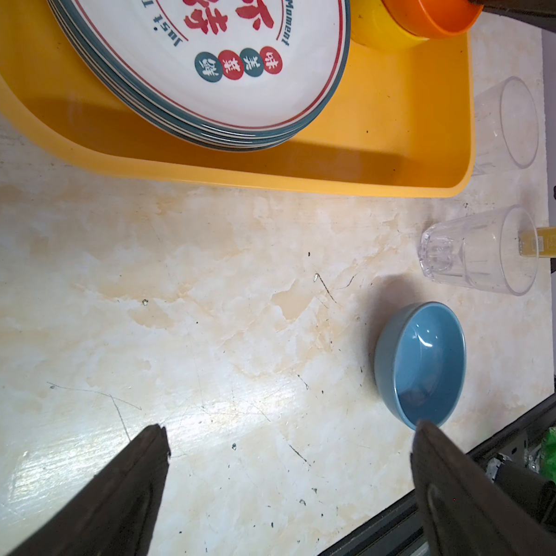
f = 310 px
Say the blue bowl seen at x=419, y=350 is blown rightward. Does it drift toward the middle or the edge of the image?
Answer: The edge.
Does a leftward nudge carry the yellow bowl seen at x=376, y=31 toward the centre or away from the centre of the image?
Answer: Toward the centre.
